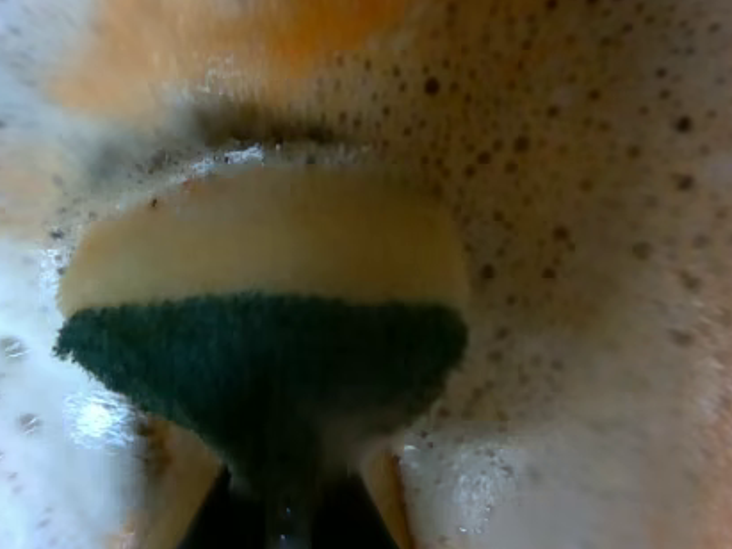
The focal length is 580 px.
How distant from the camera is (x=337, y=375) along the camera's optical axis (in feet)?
0.252

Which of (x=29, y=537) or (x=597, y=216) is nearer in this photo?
(x=597, y=216)

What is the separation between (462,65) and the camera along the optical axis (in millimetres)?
73

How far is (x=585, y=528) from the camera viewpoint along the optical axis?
104 millimetres

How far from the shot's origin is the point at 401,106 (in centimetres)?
7.6

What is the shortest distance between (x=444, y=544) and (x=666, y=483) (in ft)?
0.123

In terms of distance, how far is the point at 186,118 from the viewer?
7.7 centimetres

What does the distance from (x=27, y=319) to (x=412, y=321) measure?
0.210 ft

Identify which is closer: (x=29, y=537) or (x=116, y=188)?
(x=116, y=188)

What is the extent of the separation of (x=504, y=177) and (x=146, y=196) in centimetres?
5.0

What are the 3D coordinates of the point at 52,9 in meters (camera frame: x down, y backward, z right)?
(-0.035, -0.071, -0.042)

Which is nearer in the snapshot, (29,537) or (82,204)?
(82,204)

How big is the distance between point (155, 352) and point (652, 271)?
0.224ft

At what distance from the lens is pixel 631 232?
8.2 cm

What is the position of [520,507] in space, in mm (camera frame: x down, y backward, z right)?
(39, -103, 26)

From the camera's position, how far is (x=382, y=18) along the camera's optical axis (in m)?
0.071

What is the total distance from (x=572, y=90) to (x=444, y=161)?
1.7 cm

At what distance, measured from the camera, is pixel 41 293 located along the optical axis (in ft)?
0.290

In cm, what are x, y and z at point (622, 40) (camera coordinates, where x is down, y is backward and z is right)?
(-2.8, -7.2, 3.0)

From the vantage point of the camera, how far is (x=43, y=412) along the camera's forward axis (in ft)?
0.325

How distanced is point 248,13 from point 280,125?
0.015 m
